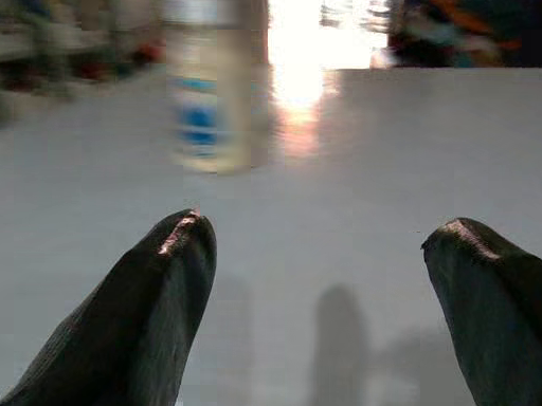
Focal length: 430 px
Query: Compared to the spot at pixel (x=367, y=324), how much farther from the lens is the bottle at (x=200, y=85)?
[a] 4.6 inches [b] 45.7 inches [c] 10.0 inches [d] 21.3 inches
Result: [a] 4.6 inches
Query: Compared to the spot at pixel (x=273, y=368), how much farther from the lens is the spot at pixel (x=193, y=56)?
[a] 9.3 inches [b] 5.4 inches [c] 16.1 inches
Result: [b] 5.4 inches
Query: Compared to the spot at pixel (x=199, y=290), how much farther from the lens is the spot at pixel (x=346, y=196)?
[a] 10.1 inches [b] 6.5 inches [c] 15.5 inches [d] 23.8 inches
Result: [a] 10.1 inches
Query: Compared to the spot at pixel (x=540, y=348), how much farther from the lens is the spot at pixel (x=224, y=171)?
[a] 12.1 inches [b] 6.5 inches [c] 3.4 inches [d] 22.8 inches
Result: [a] 12.1 inches
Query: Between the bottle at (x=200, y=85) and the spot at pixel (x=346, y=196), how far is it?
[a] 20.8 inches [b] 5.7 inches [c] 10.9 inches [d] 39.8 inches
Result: [b] 5.7 inches
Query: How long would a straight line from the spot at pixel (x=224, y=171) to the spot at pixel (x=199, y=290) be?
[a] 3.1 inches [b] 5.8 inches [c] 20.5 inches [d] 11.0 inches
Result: [d] 11.0 inches
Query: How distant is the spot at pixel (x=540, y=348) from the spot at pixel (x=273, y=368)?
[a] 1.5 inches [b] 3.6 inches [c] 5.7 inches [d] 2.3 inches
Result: [c] 5.7 inches
